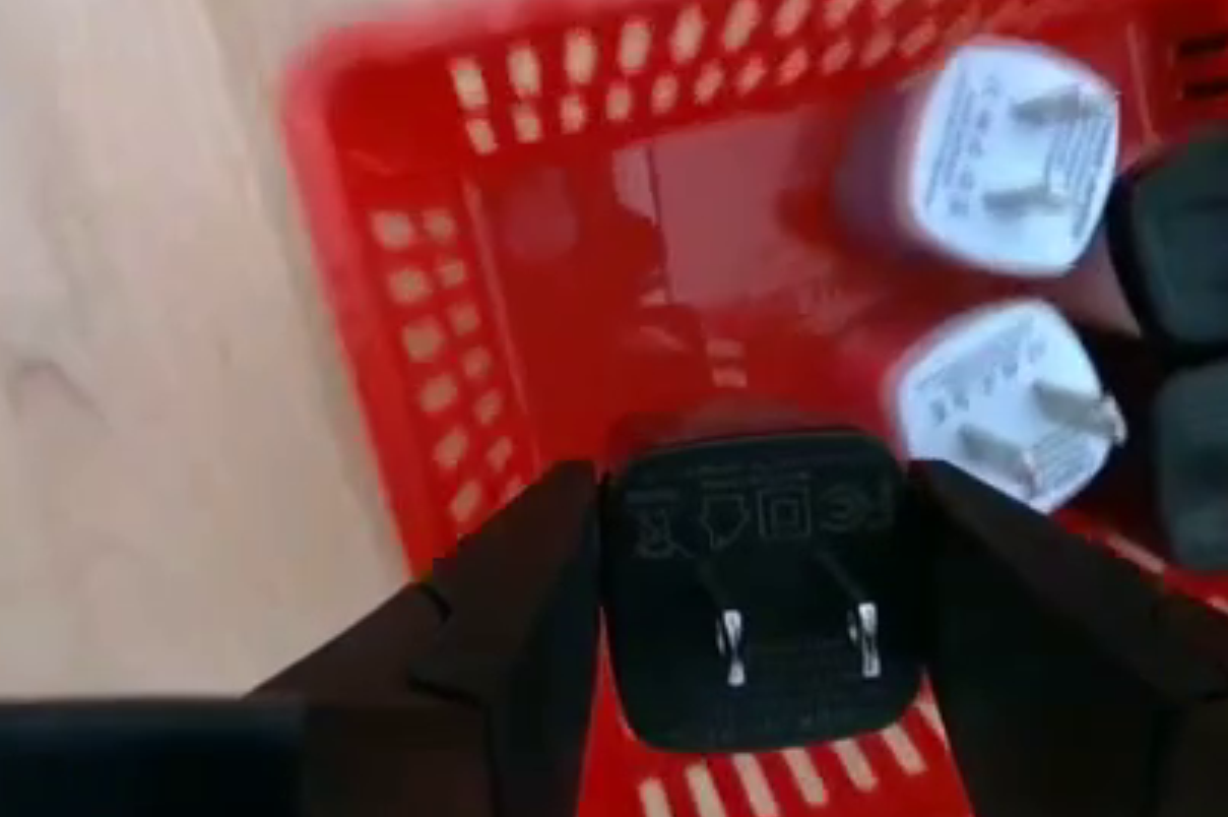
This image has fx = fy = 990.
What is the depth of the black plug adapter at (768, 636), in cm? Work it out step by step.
Physical size: about 2.9 cm
Endpoints: (755, 438), (776, 745)
Size in pixels = sqrt((776 - 755)^2 + (745 - 438)^2) = 308 px
Distance = focal length * physical size / size in pixels = 990 * 2.9 / 308 = 9.3 cm
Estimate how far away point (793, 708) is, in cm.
9.3
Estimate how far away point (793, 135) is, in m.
0.164
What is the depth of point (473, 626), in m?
0.068
